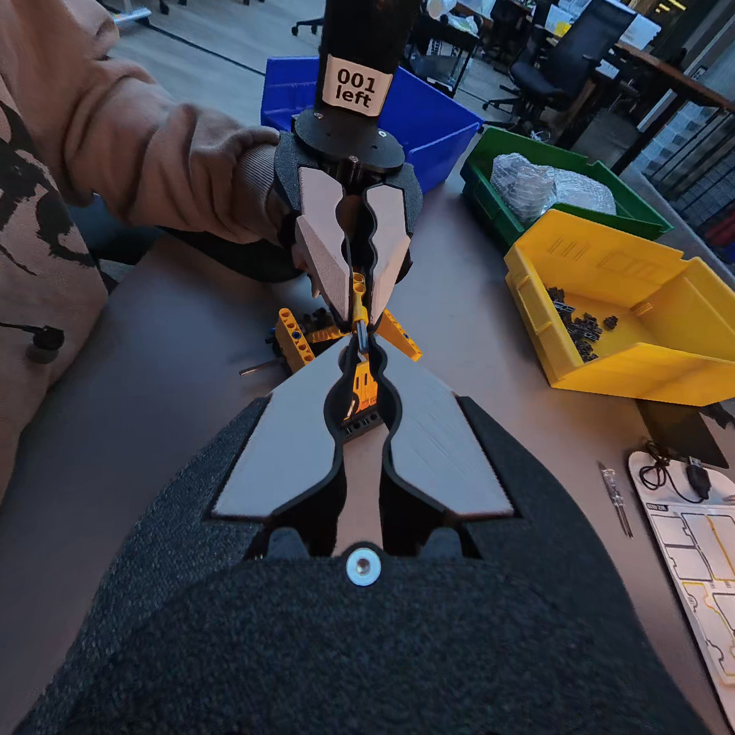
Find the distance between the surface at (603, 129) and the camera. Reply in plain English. The surface at (603, 129) lies at roughly 436.5 centimeters from the camera.
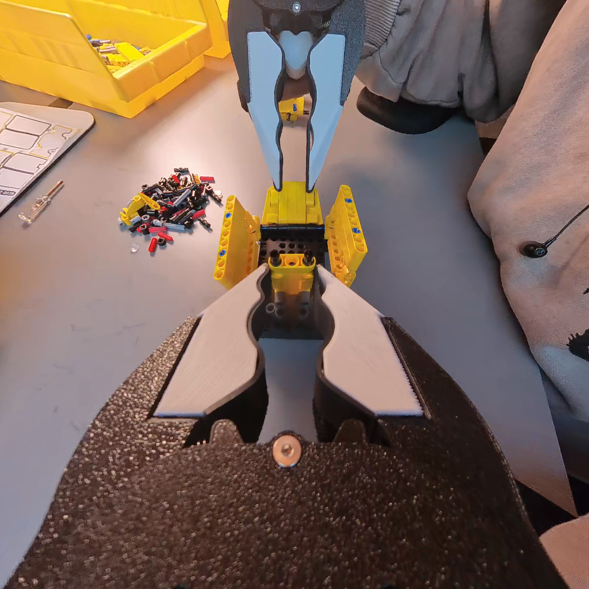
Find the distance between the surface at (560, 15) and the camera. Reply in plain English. The surface at (560, 15) lies at roughly 19.4 centimeters from the camera.
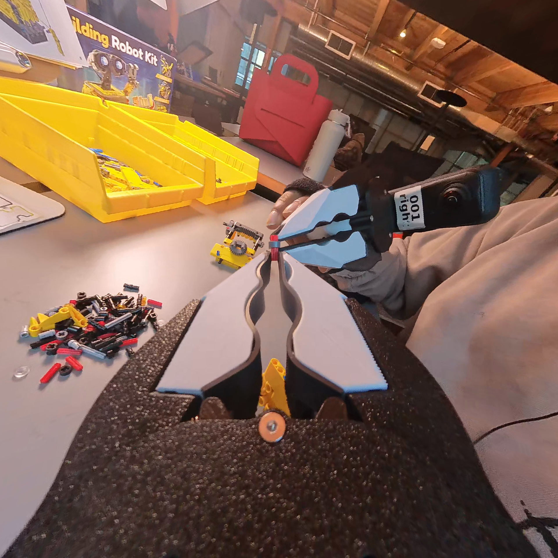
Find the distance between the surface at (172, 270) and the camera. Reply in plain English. The surface at (172, 270) lies at roughly 32.9 centimeters from the camera.
